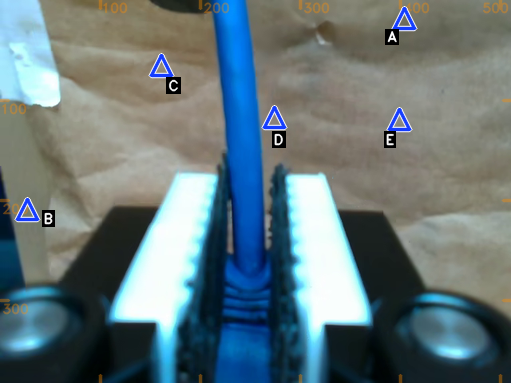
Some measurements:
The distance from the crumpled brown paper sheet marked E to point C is 169 mm.
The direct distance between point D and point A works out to 107 mm.
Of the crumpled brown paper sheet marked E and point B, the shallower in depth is the crumpled brown paper sheet marked E.
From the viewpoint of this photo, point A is 306 mm away.
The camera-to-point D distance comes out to 350 mm.
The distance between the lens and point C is 334 mm.
